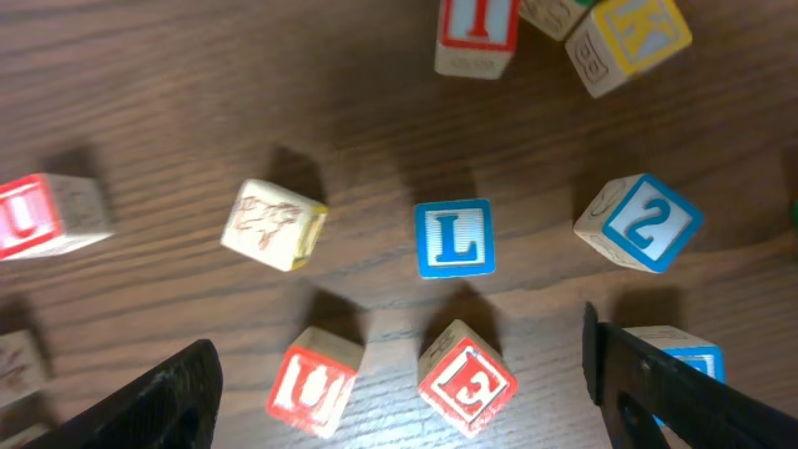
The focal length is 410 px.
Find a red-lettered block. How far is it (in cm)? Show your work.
Pixel: (314, 382)
Edges: (281, 367), (350, 394)
Size in the image = sqrt((350 - 281)^2 + (394 - 367)^2) = 74 px
True size: about 3.0 cm
Depth = focal length * true size / size in the image = 410 * 3.0 / 74 = 16.6 cm
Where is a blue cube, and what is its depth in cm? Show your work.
Pixel: (453, 222)
Edges: (416, 242), (492, 236)
Size in the image = sqrt((492 - 416)^2 + (242 - 236)^2) = 76 px
True size: about 3.0 cm
Depth = focal length * true size / size in the image = 410 * 3.0 / 76 = 16.2 cm
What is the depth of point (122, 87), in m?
0.20
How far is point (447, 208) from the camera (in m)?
0.16
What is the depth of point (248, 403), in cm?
19.5
